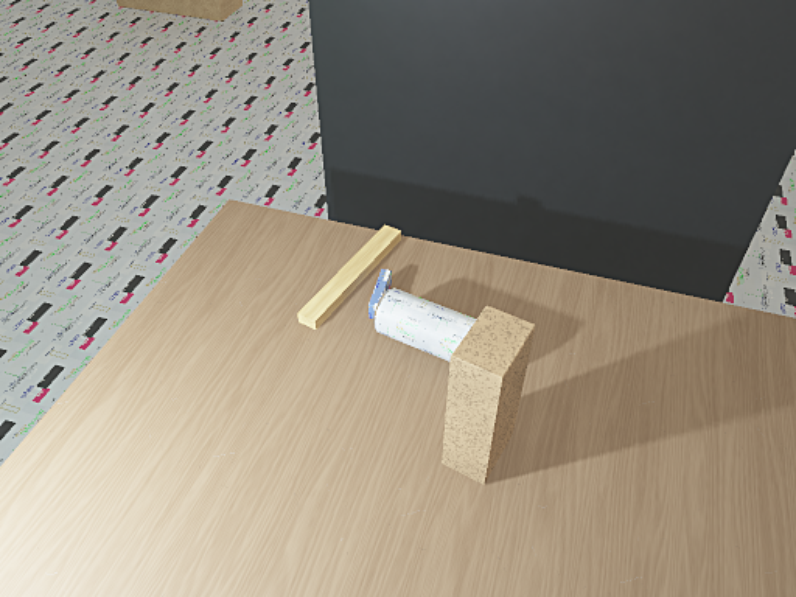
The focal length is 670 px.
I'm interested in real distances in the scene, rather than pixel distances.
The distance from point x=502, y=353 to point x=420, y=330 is 19 centimetres.
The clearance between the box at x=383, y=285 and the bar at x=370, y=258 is 2 centimetres.
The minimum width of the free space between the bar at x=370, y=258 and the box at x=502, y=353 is 21 centimetres.
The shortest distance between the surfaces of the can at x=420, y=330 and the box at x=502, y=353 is 4 centimetres.
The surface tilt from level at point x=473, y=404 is 90 deg.
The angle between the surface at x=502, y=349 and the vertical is 90 deg.
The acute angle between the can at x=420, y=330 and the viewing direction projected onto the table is 61 deg.
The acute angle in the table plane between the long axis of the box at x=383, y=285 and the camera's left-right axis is 77 deg.
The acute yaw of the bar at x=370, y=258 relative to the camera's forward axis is 31 deg.
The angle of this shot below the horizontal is 45 deg.
